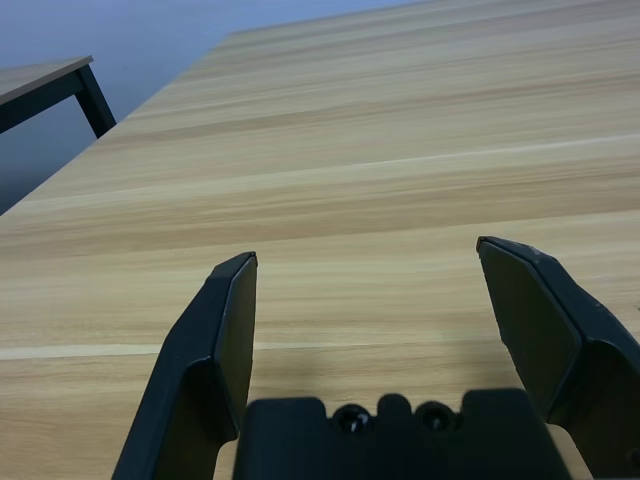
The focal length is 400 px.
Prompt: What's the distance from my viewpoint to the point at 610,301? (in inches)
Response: 6.5

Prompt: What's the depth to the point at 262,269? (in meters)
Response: 0.214

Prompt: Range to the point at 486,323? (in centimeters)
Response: 16.4

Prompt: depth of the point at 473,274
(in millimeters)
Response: 188

